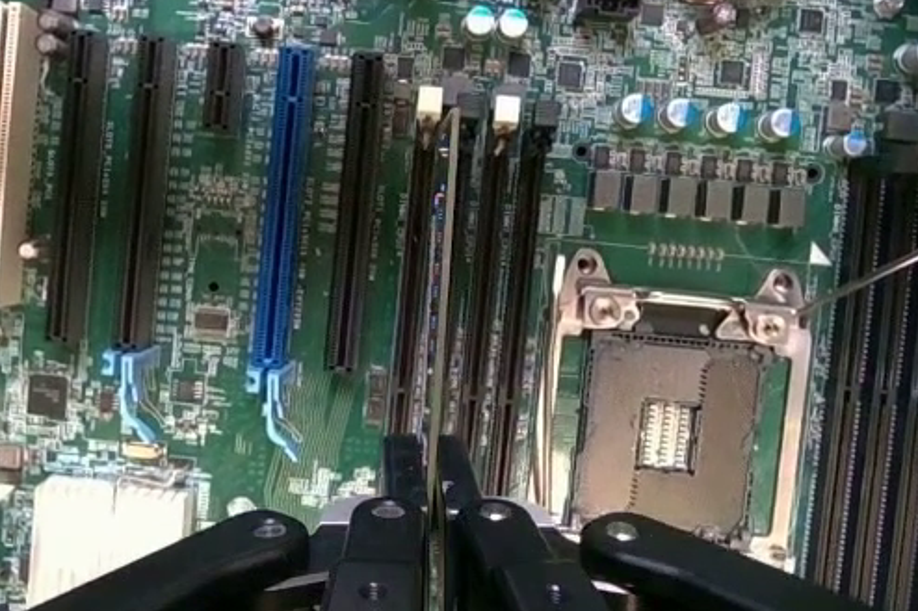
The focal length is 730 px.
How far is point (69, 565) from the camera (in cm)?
21.0
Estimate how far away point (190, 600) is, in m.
0.088
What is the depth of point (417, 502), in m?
0.118
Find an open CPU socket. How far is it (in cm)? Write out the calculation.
Pixel: (679, 424)
Opposite edges: (581, 398), (802, 418)
Span in the image = sqrt((802 - 581)^2 + (418 - 398)^2) = 222 px
Actual span: about 6.4 cm
Distance = focal length * actual span / span in the image = 730 * 6.4 / 222 = 21.0 cm
